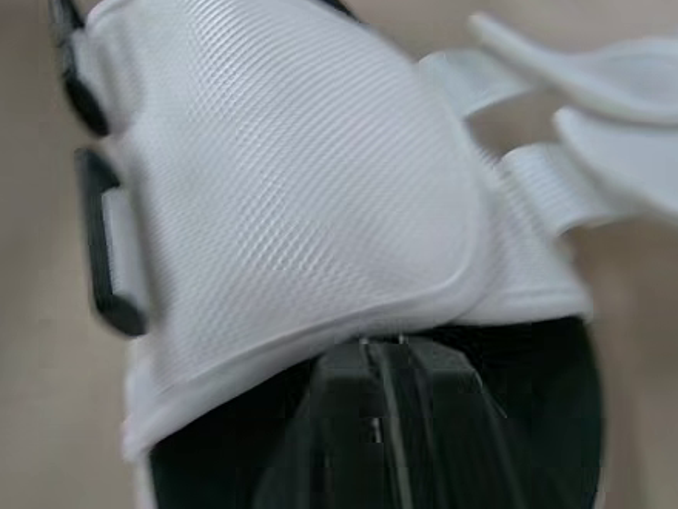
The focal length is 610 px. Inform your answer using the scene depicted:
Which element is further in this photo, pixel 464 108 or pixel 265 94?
pixel 464 108

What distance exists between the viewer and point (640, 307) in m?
0.161

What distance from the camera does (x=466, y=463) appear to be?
0.060 meters

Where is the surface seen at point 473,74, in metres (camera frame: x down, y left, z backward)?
(-0.044, -0.033, -0.150)

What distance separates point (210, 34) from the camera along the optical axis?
0.404 feet

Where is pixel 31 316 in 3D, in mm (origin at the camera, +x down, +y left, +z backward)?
(15, 76, -146)

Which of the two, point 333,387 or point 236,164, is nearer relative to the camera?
point 333,387

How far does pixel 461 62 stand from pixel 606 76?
37mm

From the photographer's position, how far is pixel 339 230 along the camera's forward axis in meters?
0.101

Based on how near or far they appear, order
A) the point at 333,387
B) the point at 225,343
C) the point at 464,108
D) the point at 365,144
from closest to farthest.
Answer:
1. the point at 333,387
2. the point at 225,343
3. the point at 365,144
4. the point at 464,108

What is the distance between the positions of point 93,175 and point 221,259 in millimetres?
30

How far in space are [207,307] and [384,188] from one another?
37 mm

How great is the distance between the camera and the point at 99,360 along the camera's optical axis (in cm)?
13.8

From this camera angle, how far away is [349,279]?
3.79 inches

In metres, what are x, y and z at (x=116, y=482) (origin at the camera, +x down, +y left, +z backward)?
(0.046, 0.045, -0.118)

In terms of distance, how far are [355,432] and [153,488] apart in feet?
0.159

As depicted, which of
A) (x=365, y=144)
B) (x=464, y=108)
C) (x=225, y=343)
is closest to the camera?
(x=225, y=343)

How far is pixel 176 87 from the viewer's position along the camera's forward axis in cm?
12.2

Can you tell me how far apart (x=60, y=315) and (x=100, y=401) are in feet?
0.096

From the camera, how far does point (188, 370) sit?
0.091 meters

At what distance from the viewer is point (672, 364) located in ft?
0.486

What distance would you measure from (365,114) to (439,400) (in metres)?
0.064

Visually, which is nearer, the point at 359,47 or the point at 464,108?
the point at 359,47
